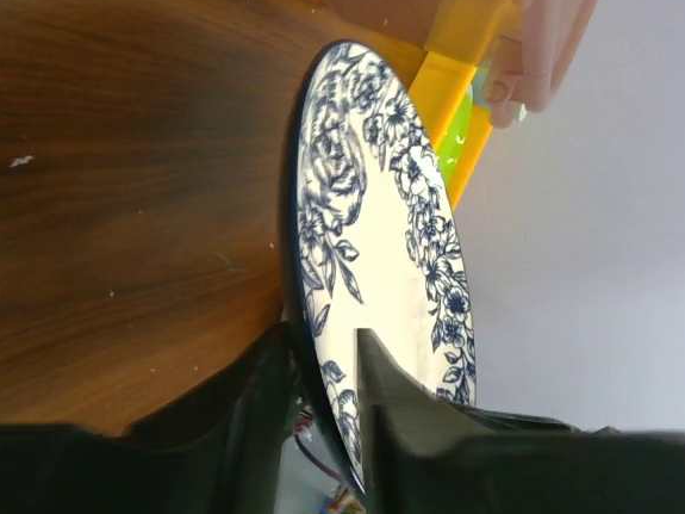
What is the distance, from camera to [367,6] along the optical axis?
266 mm

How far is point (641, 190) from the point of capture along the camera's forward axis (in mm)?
682

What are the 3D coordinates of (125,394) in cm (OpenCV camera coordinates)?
(-13.6, 8.6, 29.0)

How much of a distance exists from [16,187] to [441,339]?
0.23m

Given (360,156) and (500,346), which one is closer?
(360,156)

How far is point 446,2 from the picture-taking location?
19.3 cm

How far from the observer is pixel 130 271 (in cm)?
25.4

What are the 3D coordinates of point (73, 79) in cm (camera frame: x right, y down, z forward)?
(-10.8, -7.1, 18.6)

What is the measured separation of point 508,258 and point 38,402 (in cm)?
69.9

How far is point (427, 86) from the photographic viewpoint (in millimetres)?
499

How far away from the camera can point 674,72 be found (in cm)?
64.4

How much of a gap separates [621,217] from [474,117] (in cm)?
27.1

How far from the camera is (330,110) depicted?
7.59 inches

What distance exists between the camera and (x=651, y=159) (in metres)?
0.67

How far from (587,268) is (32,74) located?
2.481 ft

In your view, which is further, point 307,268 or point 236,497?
point 307,268

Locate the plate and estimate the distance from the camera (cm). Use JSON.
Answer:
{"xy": [377, 240], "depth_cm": 22.8}

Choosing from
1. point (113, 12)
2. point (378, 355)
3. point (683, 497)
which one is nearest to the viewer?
point (683, 497)
